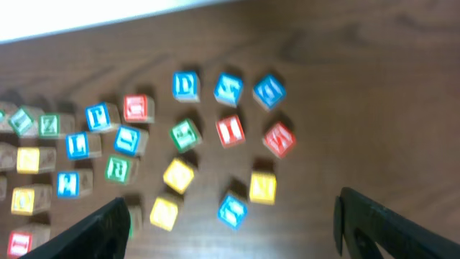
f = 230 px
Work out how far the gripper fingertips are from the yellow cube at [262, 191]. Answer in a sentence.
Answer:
Measured from the fingertips, the yellow cube at [262, 191] is 0.203 m away.
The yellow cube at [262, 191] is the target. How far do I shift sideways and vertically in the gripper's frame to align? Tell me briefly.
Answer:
The gripper should go 0.042 m right and 0.120 m down.
